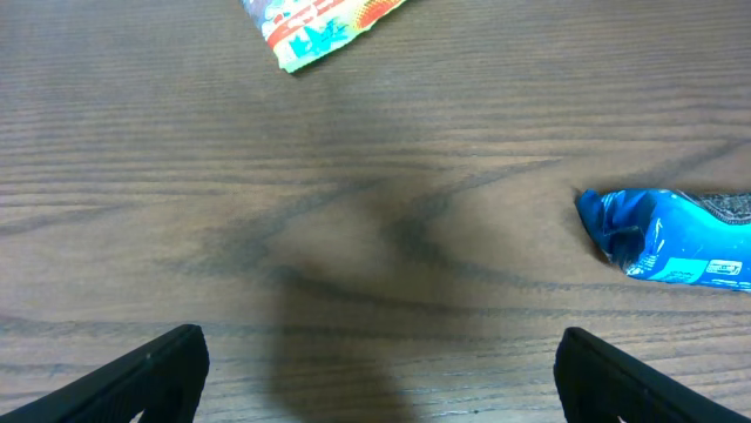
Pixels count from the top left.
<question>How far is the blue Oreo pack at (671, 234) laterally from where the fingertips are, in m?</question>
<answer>0.128m right.</answer>
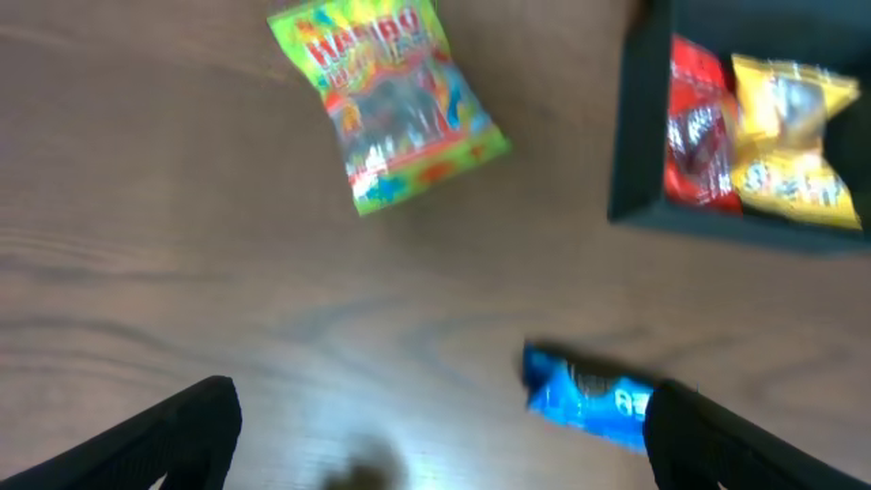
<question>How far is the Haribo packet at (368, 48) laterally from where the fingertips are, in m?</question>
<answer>0.059m left.</answer>
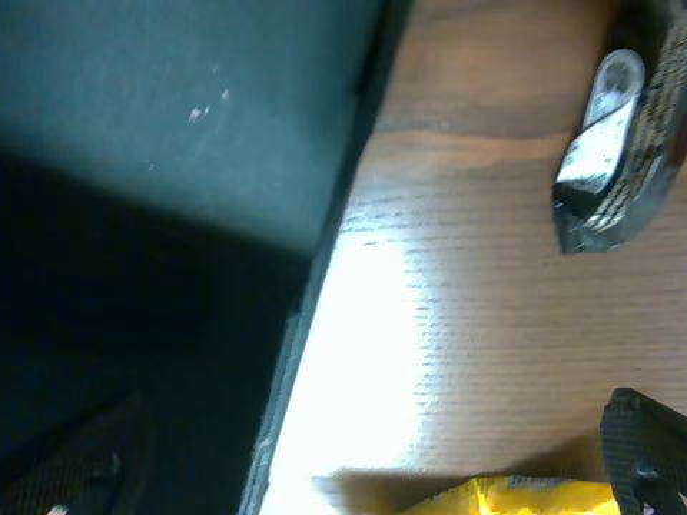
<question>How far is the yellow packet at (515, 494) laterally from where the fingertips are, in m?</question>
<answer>0.062m right.</answer>
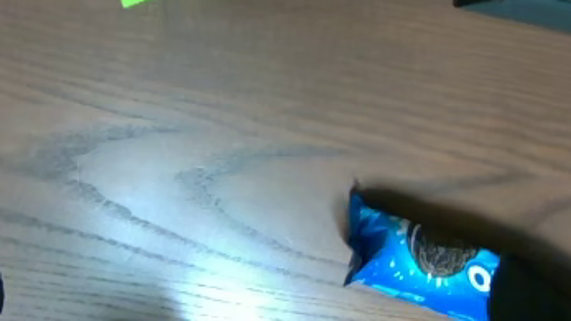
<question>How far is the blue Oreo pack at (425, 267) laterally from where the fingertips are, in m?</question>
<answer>0.104m right.</answer>
